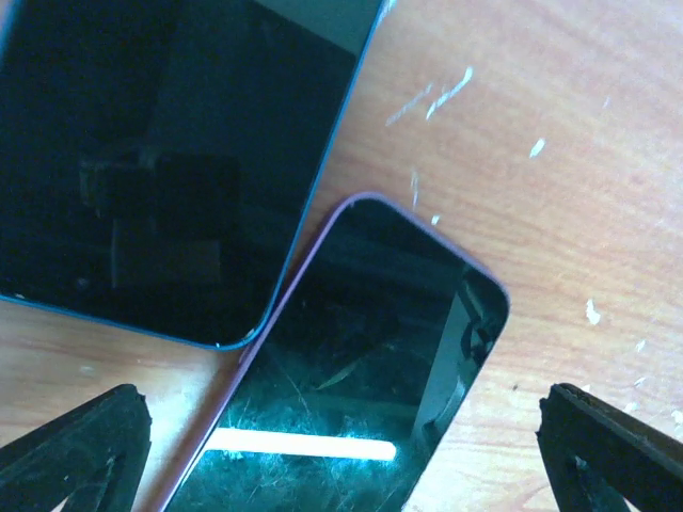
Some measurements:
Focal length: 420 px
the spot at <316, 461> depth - 12.2 centimetres.
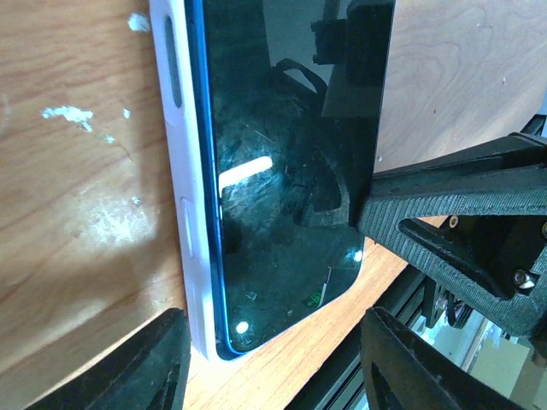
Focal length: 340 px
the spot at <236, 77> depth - 8.0 centimetres.
